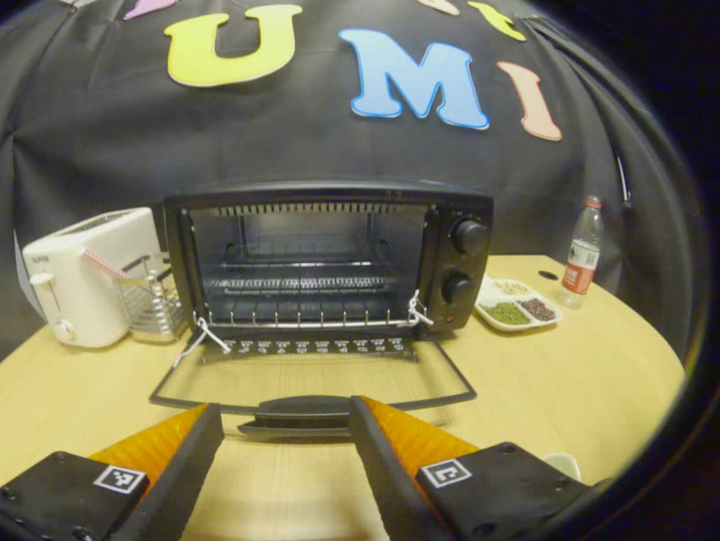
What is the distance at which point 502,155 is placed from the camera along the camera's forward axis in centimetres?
62.5

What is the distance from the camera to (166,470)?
0.187ft

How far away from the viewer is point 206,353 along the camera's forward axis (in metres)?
0.295

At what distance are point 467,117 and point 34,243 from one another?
88.3 centimetres

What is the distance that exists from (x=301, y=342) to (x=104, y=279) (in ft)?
0.888

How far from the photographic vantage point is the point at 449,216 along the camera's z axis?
28.9 centimetres

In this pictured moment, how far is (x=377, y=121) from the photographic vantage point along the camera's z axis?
54.3 cm

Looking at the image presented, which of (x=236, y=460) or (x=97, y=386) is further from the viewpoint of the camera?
(x=97, y=386)

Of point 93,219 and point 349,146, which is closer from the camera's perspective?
point 93,219

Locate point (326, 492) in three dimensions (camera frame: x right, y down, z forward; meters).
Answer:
(-0.008, 0.194, 0.159)

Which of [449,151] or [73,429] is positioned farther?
[449,151]

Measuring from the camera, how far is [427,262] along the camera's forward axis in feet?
1.046

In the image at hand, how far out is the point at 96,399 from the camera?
0.183 meters

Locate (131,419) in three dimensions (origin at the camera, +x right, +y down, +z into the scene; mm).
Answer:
(-213, 174, 179)

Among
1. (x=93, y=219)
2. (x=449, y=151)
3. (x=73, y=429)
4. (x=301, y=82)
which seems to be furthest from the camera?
(x=449, y=151)

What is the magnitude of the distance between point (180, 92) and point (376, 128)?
431 mm

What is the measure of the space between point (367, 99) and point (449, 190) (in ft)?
1.327

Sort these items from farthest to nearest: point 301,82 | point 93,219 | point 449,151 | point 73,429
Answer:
1. point 449,151
2. point 301,82
3. point 93,219
4. point 73,429

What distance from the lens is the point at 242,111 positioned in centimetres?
46.7

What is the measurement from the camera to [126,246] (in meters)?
0.298

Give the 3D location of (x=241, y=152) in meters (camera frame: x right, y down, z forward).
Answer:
(-0.223, -0.277, 0.499)

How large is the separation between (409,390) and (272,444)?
0.150m

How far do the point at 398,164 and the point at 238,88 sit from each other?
386 millimetres
